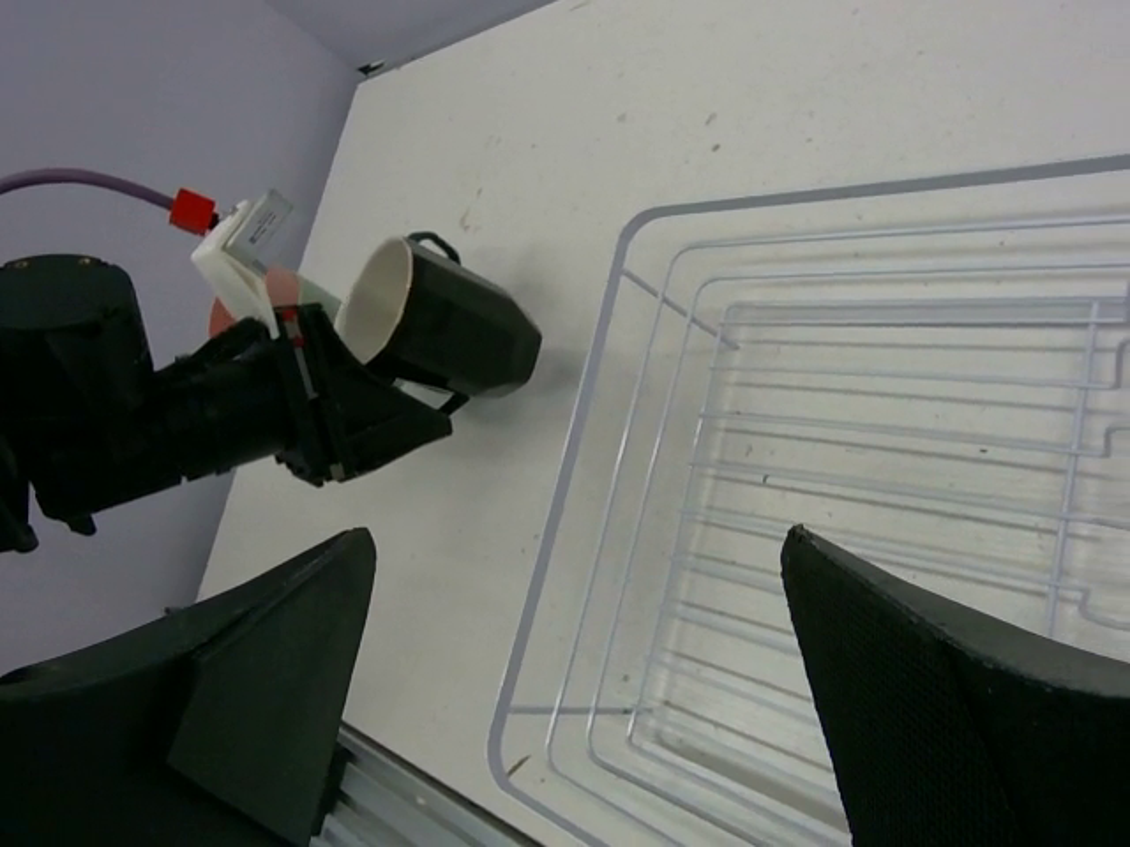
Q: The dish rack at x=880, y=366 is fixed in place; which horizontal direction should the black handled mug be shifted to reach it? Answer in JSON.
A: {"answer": "right"}
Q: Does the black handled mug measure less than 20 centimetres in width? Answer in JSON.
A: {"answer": true}
